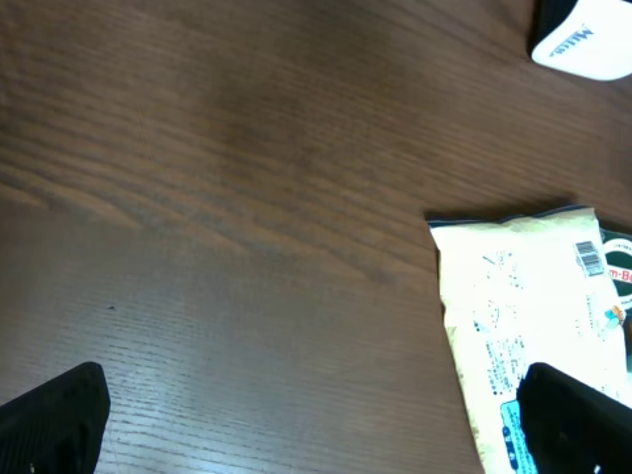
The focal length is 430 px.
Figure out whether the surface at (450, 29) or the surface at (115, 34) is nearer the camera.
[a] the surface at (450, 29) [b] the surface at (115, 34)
[b]
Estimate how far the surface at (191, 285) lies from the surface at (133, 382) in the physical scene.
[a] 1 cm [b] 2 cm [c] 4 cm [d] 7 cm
[d]
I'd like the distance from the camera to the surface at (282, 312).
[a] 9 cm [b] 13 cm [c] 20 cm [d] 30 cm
[d]
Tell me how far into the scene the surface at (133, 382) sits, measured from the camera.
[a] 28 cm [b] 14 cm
[a]
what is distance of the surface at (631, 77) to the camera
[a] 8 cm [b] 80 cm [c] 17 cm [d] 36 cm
[d]
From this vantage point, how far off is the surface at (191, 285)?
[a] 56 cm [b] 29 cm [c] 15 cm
[b]
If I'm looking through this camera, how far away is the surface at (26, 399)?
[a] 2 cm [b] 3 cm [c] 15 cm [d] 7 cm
[d]
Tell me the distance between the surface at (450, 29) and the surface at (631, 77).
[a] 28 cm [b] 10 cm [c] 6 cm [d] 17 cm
[d]
